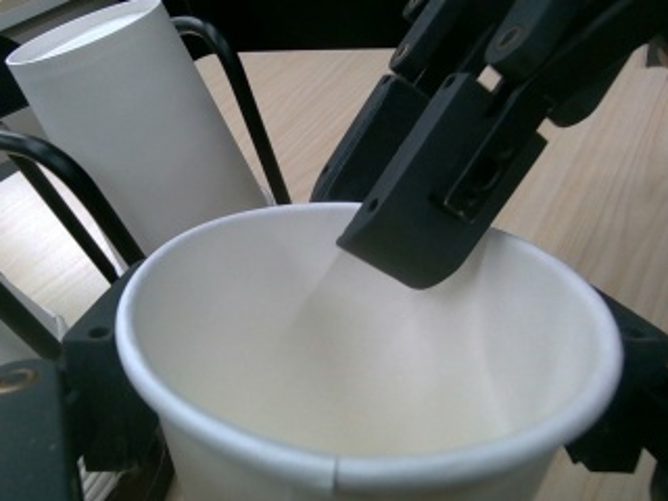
whats closer to the camera the paper cup at pixel (374, 376) or pixel (99, 366)
1: pixel (99, 366)
2: the paper cup at pixel (374, 376)
Answer: 1: pixel (99, 366)
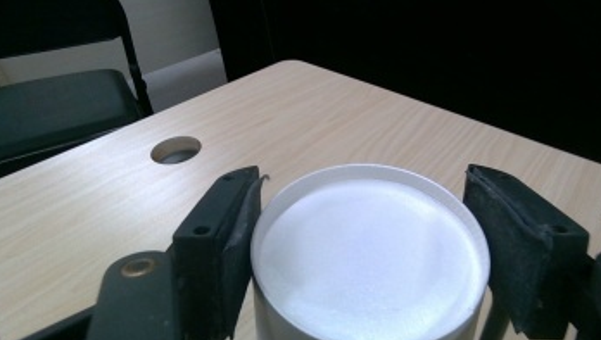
whats closer to the camera the topmost cup at pixel (372, 264) or pixel (45, 149)
1: pixel (45, 149)
2: the topmost cup at pixel (372, 264)
Answer: 2: the topmost cup at pixel (372, 264)
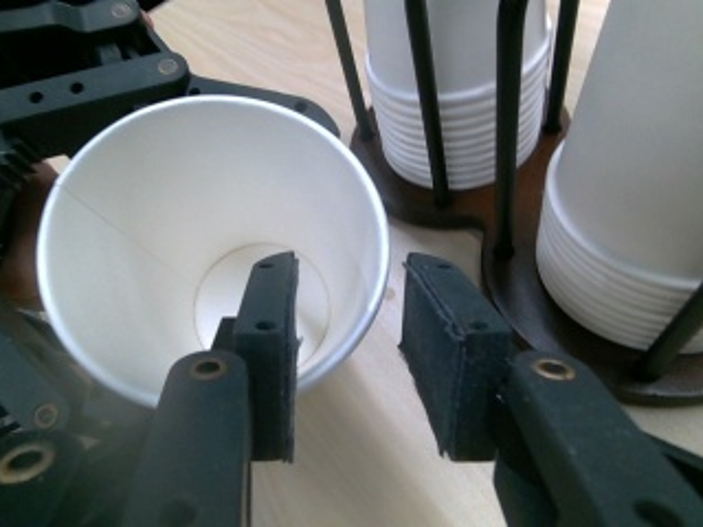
whats closer to the camera the holder at pixel (550, 319) or the cup at pixel (209, 233)
1: the cup
2: the holder
Answer: 1: the cup
